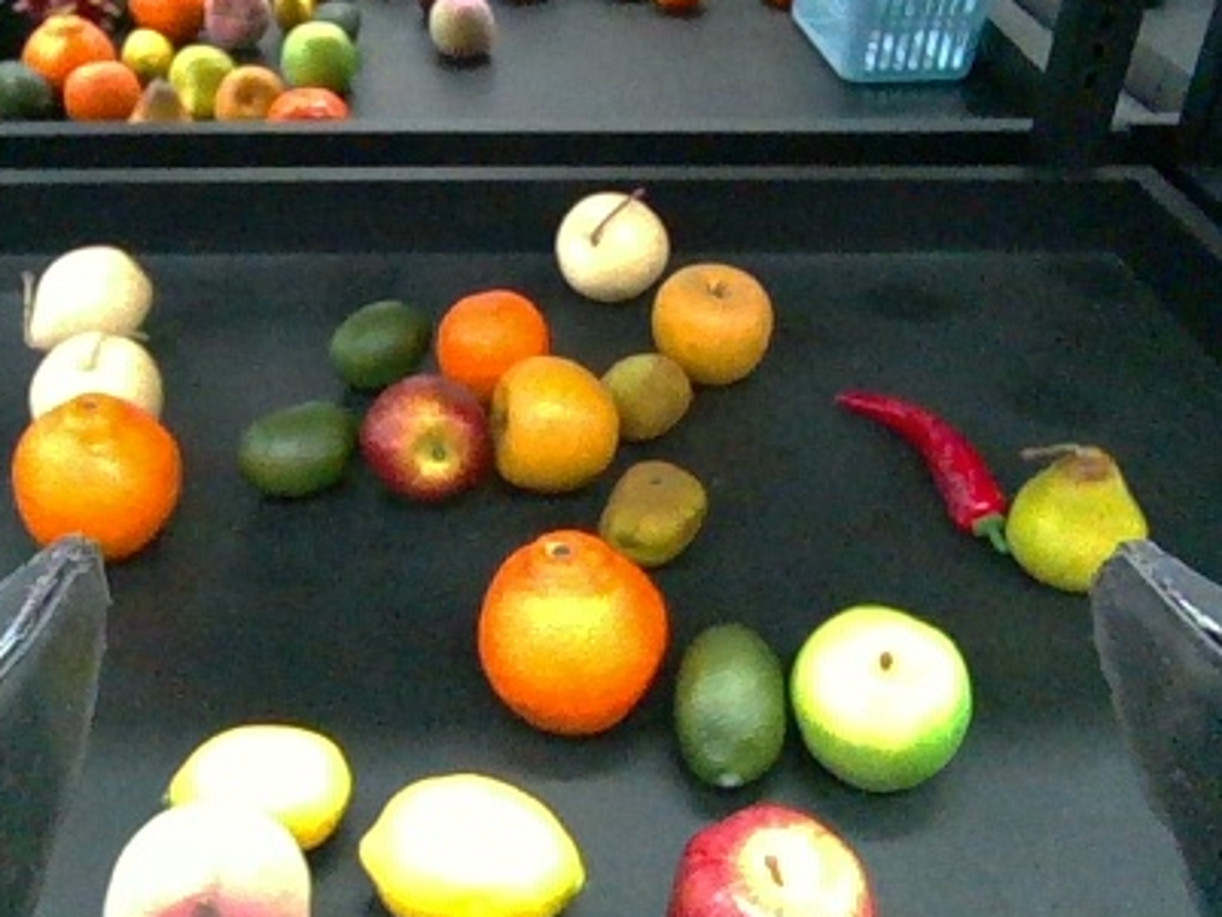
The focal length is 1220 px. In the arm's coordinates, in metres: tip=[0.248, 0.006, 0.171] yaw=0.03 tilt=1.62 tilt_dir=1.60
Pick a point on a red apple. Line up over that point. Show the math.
Red apple: pixel (769, 912)
Going straight down, the gripper lands: below the picture
Offset right in the picture ≈ 0.089 m
Offset up in the picture ≈ 0.231 m
Picture right, in the arm's axes = (cos(yaw), sin(yaw)) = (cos(0.03), sin(0.03)) = (1.000, 0.030)
Picture up, in the arm's axes = (-sin(yaw), cos(yaw)) = (-0.030, 1.000)
Move = offset right × picture right + offset up × picture up = 0.089 × (1.000, 0.030) + 0.231 × (-0.030, 1.000) = (0.082, 0.234) m
New position = tip + move = (0.248, 0.006) + (0.082, 0.234) = (0.330, 0.240) m
Length of the move = √(0.082² + 0.234²) = 0.248 m
Lined up already (within 0.02 m)? 0.248 ≥ 0.02, so no
